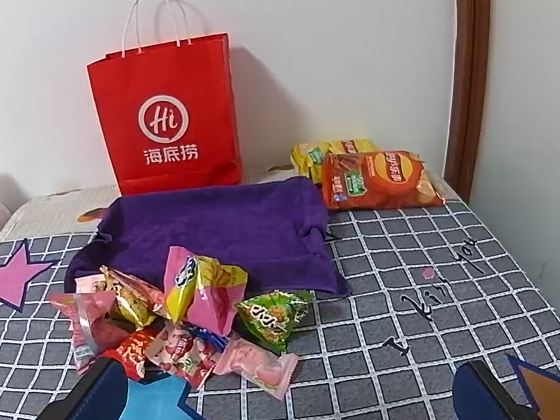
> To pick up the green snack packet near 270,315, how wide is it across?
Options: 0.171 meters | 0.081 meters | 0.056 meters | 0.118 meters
0.056 meters
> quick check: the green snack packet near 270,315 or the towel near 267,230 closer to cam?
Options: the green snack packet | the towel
the green snack packet
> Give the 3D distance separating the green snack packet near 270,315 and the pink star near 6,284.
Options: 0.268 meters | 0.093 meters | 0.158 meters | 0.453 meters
0.453 meters
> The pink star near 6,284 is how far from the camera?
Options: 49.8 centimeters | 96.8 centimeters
49.8 centimeters
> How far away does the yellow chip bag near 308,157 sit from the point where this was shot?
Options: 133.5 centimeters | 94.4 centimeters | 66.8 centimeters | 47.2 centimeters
66.8 centimeters
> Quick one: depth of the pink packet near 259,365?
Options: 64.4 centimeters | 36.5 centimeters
36.5 centimeters
